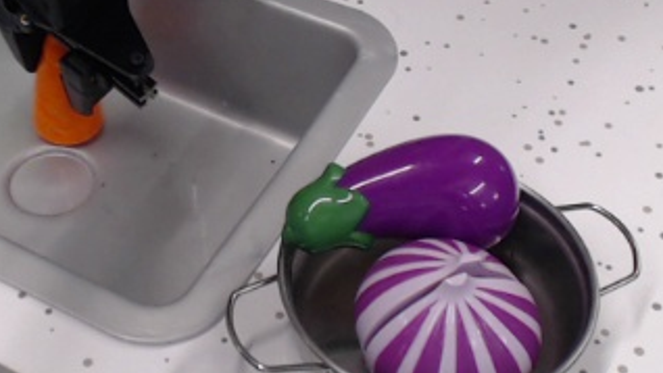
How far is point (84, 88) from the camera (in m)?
0.507
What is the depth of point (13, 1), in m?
0.516
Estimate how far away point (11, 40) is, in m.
0.539
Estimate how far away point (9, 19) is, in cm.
52.0
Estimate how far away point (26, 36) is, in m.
0.541
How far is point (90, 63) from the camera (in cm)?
49.9
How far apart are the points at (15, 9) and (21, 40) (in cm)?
2.6
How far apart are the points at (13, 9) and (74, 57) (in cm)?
3.7
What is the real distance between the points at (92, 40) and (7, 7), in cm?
4.8
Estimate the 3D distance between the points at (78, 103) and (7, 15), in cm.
4.7
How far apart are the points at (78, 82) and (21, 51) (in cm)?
5.4
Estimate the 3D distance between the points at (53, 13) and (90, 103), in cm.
5.7
